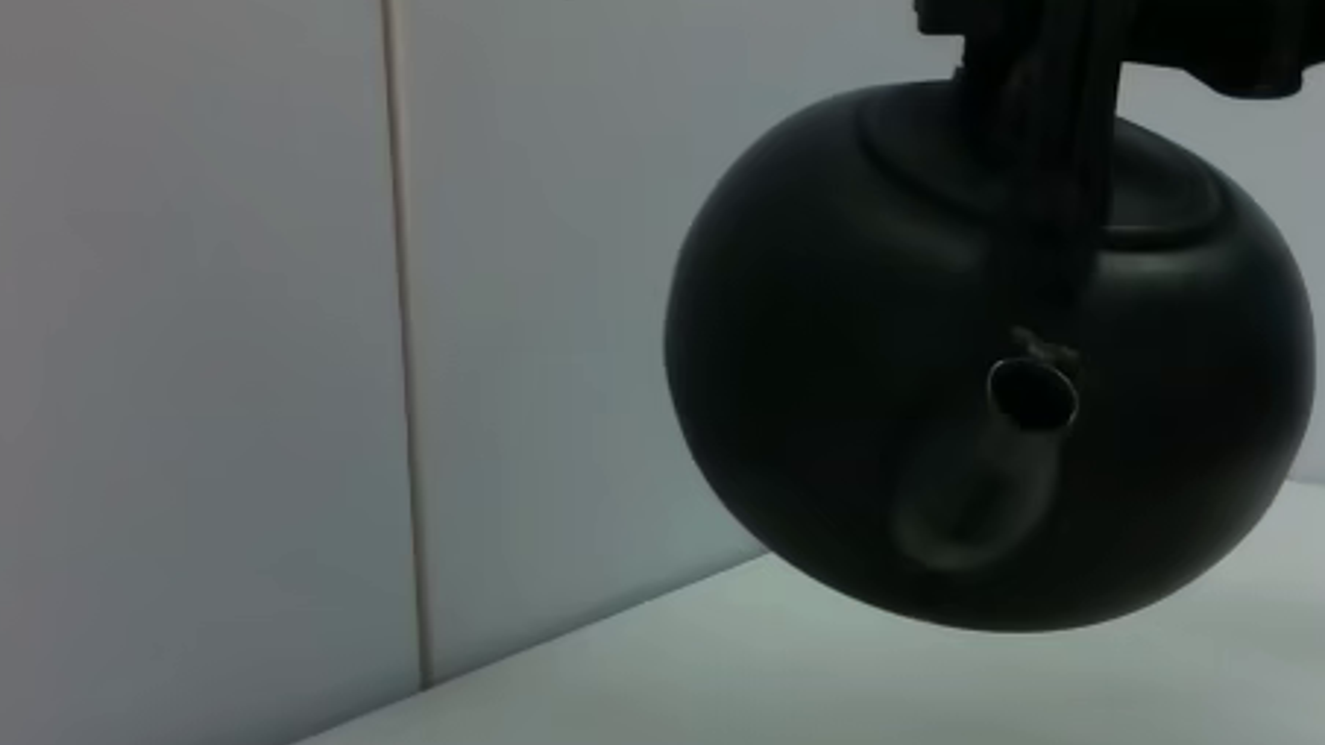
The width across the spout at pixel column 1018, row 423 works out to 0.9in.
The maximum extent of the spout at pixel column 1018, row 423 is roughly 1.6in.
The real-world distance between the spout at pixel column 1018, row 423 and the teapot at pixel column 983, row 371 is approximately 0.4in.
